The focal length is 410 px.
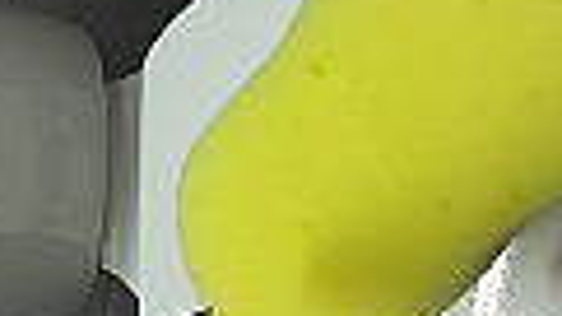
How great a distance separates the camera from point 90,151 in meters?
0.419

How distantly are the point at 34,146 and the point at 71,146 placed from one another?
0.109 ft

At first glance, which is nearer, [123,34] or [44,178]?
[44,178]

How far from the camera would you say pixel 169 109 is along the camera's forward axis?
30.0cm

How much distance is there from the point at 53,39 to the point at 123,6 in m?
0.202

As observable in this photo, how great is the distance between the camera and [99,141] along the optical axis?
0.424 metres

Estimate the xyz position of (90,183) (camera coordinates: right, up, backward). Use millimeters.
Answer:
(-201, -27, -423)

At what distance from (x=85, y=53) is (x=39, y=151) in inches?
4.60

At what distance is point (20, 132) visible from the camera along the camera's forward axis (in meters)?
0.378

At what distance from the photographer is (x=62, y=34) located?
1.391 feet

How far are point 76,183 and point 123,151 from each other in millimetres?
56

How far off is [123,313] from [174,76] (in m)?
0.569

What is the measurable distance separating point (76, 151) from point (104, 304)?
38.1 centimetres

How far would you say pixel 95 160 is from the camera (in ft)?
1.384

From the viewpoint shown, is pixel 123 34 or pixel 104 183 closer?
pixel 104 183

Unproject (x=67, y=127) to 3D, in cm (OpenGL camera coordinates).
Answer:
(-21.7, 3.1, -40.5)

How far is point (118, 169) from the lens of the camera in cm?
43.9

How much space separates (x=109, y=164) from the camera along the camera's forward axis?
44.1 cm

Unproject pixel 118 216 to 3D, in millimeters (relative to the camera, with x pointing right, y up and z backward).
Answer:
(-180, -64, -445)

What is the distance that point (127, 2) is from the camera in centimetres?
59.3
